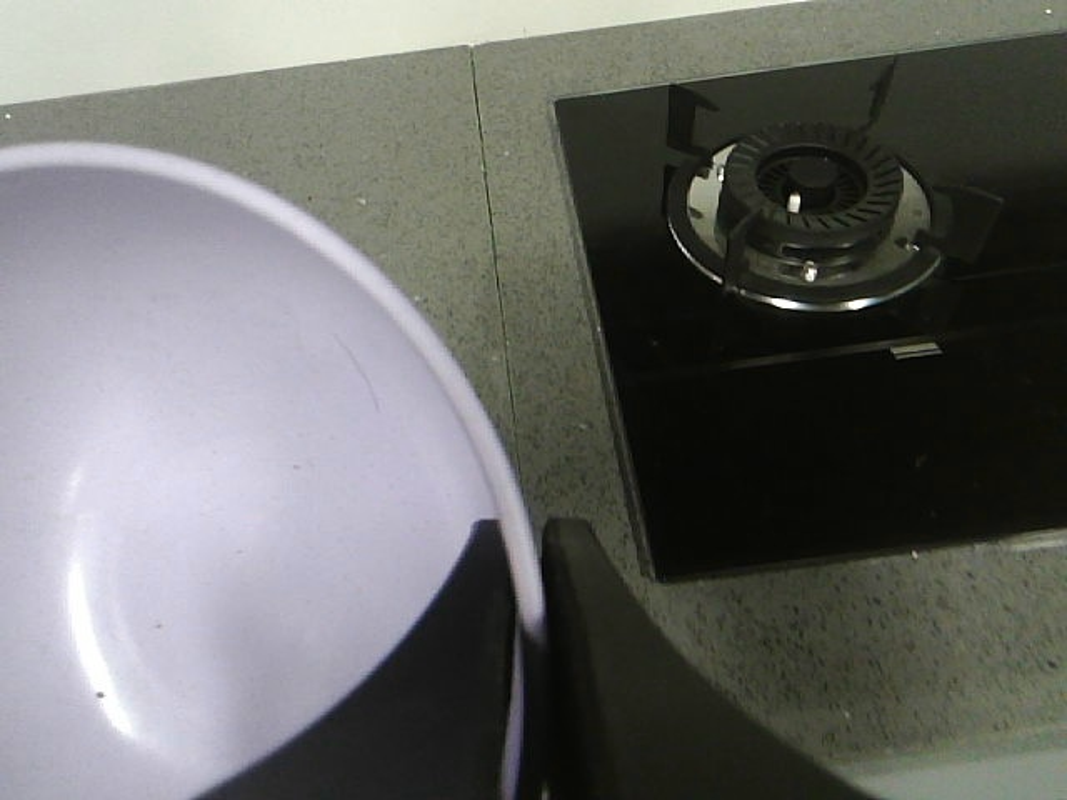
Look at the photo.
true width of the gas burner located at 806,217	6.4 inches
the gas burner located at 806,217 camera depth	19.5 inches
